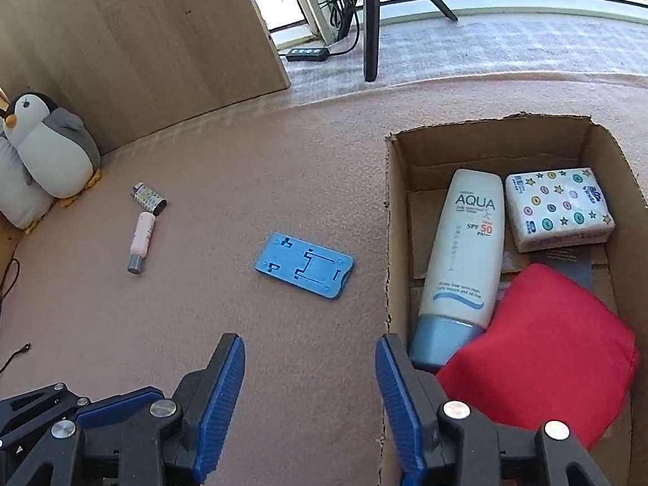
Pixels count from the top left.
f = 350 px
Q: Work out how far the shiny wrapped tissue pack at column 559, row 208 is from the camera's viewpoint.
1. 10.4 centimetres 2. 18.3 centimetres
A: 2.
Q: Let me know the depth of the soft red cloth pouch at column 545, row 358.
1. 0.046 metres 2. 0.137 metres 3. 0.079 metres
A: 2.
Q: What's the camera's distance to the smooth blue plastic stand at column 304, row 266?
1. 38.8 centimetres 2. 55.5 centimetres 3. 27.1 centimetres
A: 3.
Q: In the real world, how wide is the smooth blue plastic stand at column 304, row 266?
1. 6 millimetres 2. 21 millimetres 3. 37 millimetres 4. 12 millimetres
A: 3.
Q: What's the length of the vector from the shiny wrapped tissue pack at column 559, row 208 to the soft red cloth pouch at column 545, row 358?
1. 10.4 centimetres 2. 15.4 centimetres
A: 1.
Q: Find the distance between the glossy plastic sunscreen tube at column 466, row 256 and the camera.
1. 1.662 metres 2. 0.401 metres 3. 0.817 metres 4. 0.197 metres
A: 4.
